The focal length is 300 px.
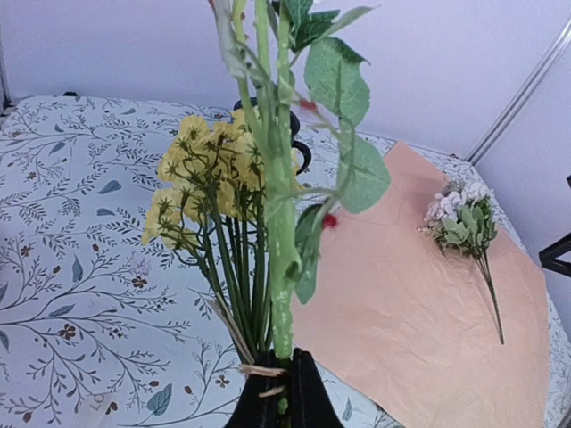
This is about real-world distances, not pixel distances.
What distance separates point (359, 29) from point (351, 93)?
0.478 metres

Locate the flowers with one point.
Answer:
(201,174)

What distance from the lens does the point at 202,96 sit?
0.505m

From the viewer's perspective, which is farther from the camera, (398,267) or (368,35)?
(368,35)

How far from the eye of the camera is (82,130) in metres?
0.374

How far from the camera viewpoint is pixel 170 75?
45.8 cm

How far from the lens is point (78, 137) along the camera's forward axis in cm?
36.4

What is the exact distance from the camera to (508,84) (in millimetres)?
606

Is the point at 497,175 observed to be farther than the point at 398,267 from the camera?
Yes

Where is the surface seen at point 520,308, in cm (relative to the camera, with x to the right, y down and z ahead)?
(46.6, 19.3, 44.9)

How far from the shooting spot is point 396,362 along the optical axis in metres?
0.311

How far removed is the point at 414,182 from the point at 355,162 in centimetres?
53.5

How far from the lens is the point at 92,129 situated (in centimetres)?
38.2

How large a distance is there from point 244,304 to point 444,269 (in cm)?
43.7

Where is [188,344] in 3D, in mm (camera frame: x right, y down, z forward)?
(-88, 126, 257)

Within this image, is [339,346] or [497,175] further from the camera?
[497,175]

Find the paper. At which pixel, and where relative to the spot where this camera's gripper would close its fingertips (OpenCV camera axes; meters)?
[401, 312], offset (0.154, 0.081, 0.266)

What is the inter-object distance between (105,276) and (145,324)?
0.065 meters

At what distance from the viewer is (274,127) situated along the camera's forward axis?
91 millimetres
